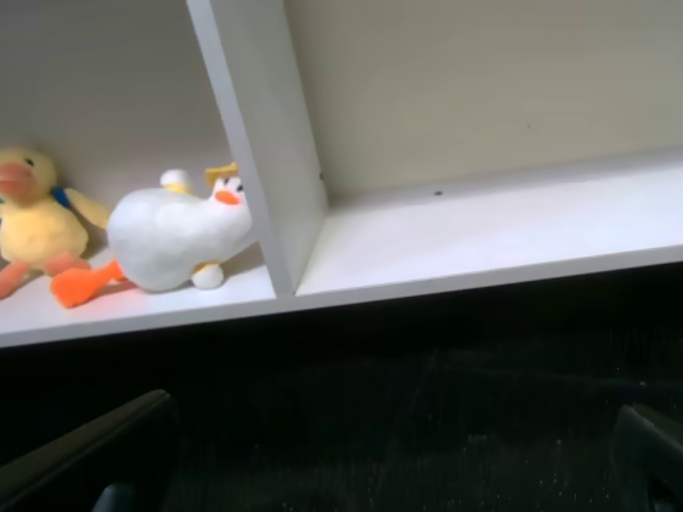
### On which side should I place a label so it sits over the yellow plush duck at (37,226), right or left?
left

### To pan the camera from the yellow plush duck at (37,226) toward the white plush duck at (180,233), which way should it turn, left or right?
right

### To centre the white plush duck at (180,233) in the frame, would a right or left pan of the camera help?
left

